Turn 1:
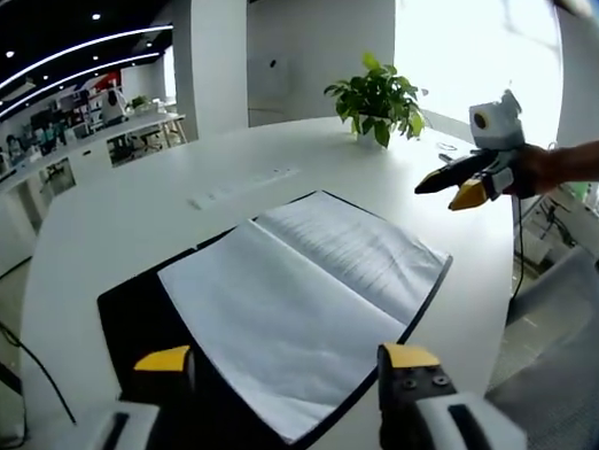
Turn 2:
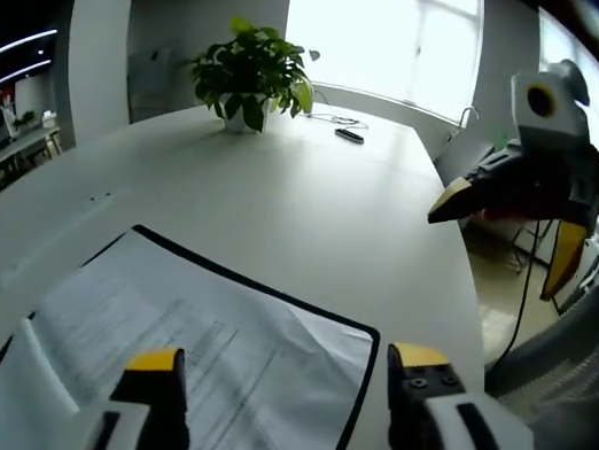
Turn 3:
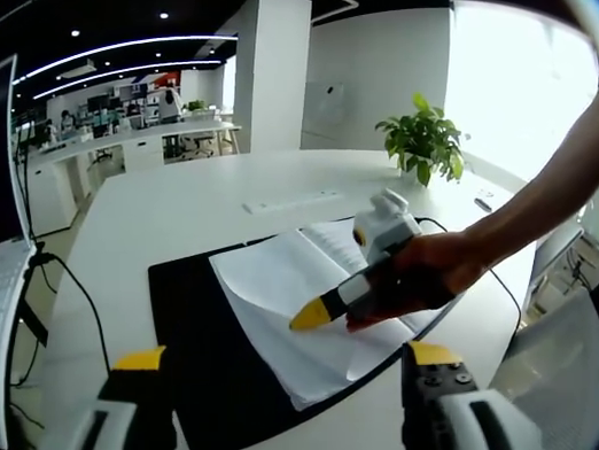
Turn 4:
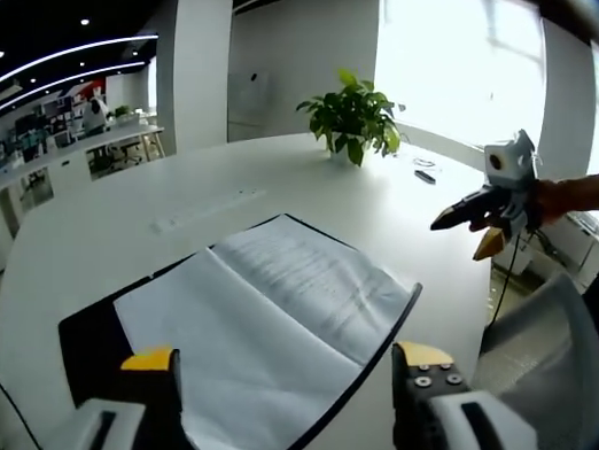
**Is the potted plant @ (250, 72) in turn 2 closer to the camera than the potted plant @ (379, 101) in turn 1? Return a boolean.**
True

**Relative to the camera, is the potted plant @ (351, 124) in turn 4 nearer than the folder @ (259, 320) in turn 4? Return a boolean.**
False

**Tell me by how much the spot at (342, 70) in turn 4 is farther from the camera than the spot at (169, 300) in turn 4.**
51.5 cm

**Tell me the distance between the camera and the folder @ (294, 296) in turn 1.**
28.6 cm

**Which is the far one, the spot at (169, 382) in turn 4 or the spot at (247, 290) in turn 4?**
The spot at (247, 290) in turn 4

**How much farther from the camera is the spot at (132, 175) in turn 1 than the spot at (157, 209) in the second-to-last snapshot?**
11.6 cm

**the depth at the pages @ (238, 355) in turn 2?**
15.6 cm

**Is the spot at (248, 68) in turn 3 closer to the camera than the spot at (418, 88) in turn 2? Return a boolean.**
False

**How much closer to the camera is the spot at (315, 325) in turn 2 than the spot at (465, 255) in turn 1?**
18.0 cm

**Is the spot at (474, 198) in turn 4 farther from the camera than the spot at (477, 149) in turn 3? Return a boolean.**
False

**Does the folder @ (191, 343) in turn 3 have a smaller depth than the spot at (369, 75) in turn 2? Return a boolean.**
True

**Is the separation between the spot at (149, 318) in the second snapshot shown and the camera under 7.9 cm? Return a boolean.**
False

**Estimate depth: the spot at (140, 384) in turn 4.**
5.7 cm

